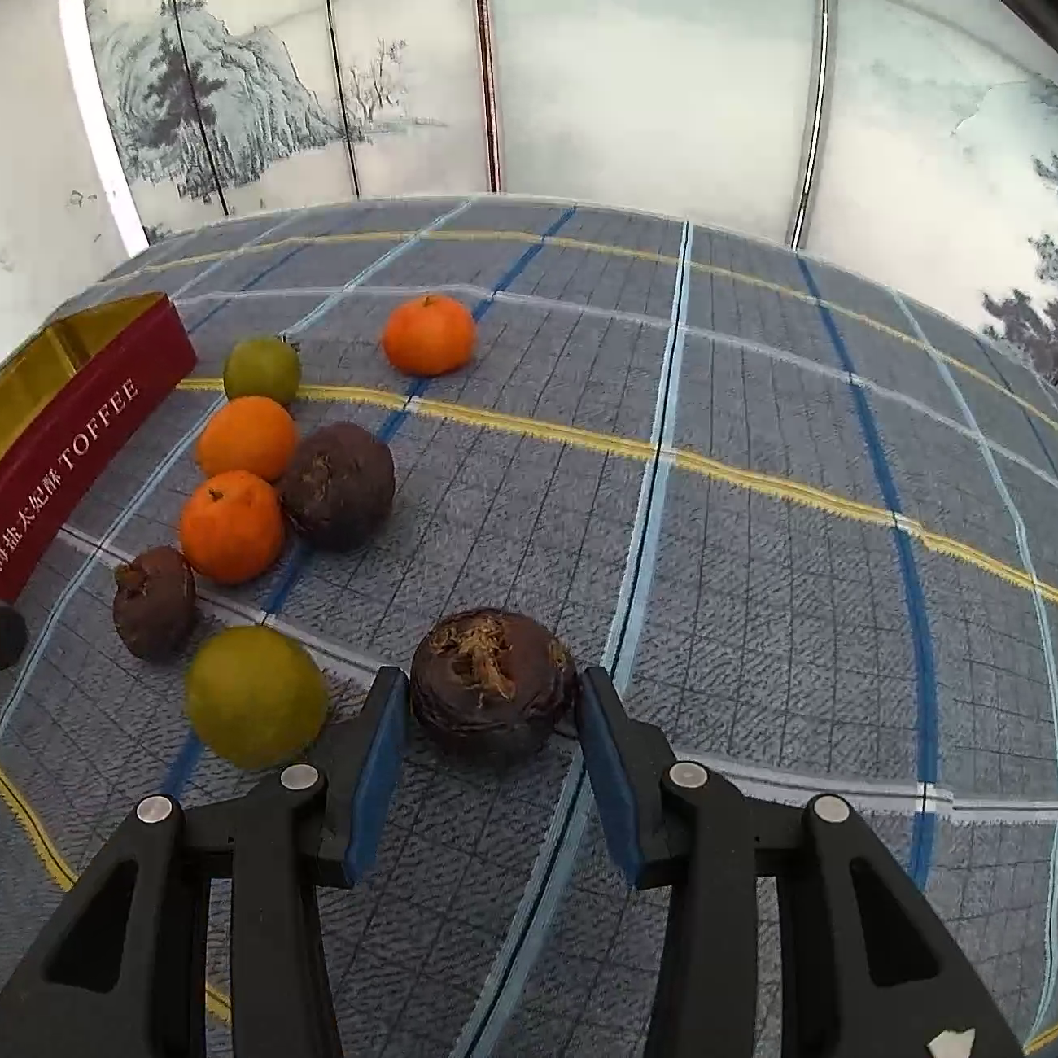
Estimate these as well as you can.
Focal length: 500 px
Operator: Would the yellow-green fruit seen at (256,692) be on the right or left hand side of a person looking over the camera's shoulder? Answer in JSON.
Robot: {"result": "left"}
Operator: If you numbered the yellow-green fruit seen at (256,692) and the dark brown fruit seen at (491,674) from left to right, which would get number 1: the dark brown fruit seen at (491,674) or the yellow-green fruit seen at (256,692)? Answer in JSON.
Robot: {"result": "the yellow-green fruit"}
